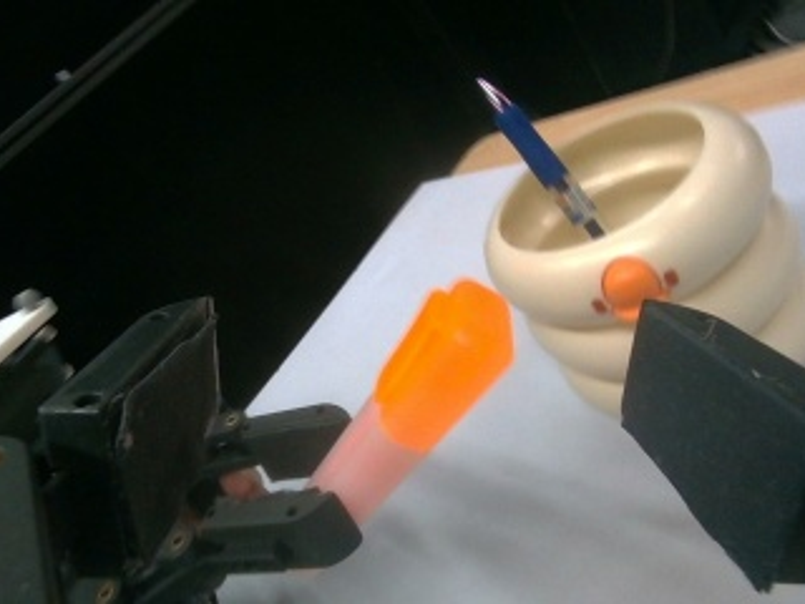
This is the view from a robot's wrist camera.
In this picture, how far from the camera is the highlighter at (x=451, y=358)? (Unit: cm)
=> roughly 11.5 centimetres
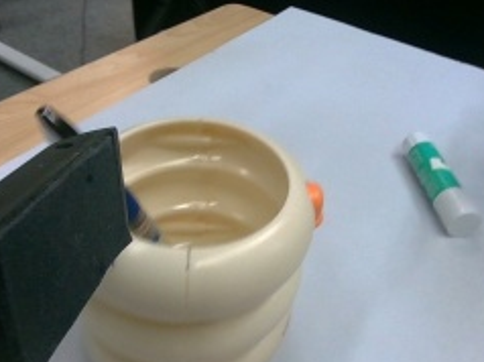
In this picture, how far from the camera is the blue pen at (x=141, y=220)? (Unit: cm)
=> roughly 16.8 centimetres
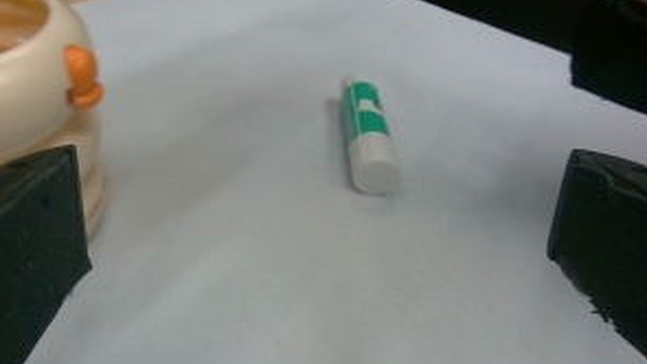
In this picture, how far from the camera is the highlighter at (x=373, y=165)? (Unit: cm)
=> roughly 25.5 centimetres
